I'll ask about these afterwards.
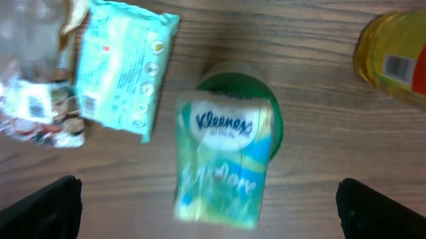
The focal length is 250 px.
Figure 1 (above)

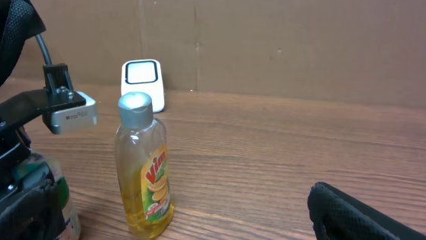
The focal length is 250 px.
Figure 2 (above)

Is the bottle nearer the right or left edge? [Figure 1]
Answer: right
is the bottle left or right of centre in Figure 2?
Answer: left
